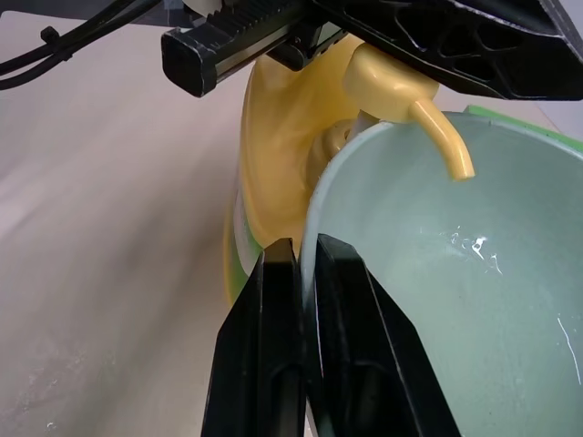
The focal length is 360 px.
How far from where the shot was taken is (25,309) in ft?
0.76

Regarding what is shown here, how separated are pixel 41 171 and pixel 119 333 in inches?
6.68

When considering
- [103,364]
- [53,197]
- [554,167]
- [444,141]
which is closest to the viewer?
[444,141]

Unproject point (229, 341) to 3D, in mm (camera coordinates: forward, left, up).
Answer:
(64, 10, -22)

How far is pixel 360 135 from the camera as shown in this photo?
93mm

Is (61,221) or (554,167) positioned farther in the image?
(61,221)

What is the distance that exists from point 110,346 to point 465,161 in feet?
0.76

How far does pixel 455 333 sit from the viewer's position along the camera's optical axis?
125 mm

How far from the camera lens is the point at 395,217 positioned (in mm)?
131

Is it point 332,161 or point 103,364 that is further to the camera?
point 103,364

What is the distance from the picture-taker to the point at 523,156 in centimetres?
12.1

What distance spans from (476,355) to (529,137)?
7.6 cm

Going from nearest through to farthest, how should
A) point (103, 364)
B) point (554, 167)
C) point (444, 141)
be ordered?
1. point (444, 141)
2. point (554, 167)
3. point (103, 364)

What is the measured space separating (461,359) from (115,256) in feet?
0.77

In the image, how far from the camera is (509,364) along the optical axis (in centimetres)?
12.3

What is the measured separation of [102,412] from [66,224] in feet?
0.47

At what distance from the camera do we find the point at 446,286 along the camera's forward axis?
130 millimetres

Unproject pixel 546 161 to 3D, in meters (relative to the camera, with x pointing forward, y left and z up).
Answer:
(0.119, -0.087, 0.019)

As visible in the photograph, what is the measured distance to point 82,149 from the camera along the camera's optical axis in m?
0.32

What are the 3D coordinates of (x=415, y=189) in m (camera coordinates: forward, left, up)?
(0.129, -0.046, 0.010)

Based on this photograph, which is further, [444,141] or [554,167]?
[554,167]

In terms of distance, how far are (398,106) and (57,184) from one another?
0.992 ft

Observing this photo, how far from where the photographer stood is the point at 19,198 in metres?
0.29
